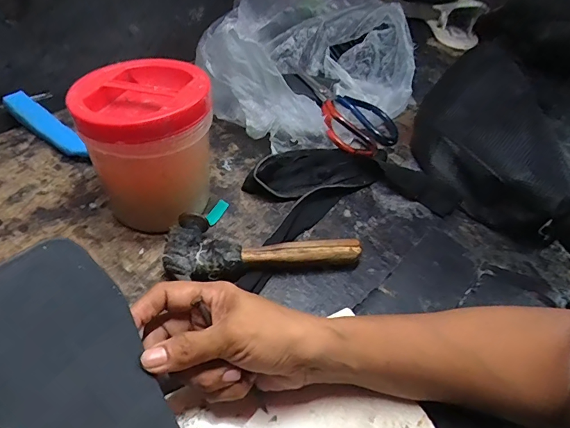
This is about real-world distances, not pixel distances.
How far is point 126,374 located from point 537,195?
0.417 m

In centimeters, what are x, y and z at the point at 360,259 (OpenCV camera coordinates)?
(8.1, 4.8, 43.1)

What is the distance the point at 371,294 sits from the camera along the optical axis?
0.396m

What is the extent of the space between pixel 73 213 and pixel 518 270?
1.598ft

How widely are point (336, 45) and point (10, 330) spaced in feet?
1.856

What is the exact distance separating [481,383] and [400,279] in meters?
0.136

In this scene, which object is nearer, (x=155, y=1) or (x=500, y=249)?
(x=500, y=249)

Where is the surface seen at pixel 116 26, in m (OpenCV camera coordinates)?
(-0.244, -0.272, 0.587)

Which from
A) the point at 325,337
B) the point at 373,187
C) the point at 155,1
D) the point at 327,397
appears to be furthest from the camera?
the point at 155,1

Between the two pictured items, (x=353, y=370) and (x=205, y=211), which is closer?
(x=353, y=370)

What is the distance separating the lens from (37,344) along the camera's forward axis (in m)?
0.222

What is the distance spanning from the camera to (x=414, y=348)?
0.948 feet

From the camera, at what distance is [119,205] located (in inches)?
16.20

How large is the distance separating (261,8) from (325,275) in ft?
1.454

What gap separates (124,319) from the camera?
0.844 feet

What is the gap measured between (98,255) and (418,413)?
12.62 inches

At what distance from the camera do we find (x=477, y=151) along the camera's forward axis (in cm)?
47.7

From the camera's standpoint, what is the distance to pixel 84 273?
24.9cm

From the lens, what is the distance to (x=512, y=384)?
0.288 metres

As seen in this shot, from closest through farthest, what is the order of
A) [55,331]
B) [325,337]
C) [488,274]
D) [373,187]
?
[55,331] → [325,337] → [488,274] → [373,187]

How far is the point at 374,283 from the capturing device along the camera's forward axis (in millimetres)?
410

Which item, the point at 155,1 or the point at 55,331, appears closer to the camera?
the point at 55,331

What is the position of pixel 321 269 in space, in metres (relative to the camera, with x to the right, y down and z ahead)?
(0.038, 0.058, 0.417)
